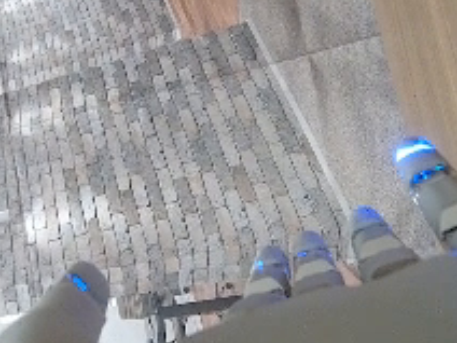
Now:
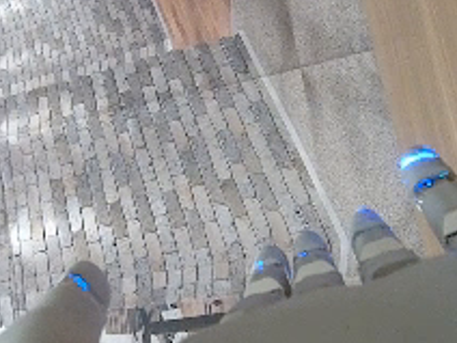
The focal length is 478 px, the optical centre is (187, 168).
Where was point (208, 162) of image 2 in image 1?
[218, 150]
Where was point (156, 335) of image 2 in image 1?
[169, 319]
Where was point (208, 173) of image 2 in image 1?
[219, 160]
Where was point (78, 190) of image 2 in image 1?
[91, 180]
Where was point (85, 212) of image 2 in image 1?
[97, 200]
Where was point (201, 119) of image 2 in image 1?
[210, 107]
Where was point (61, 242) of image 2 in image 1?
[75, 230]
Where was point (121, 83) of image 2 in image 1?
[132, 73]
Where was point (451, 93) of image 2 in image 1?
[456, 76]
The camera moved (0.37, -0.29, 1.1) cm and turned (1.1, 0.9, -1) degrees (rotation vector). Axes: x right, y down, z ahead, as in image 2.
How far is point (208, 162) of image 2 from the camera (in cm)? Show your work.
Match in image 1: (218, 150)
Lens distortion: small
Without the rotation = (218, 150) rotated by (-1.1, -0.9, 1) degrees = (211, 160)
Parallax in x = 211 - 208 = 3 px, too small to triangulate
Depth by eye: about 56.6 cm
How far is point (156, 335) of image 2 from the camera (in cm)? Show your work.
Match in image 1: (169, 319)
Lens distortion: small, but non-square pixels can throw off triangulation
Depth by eye: about 57.2 cm
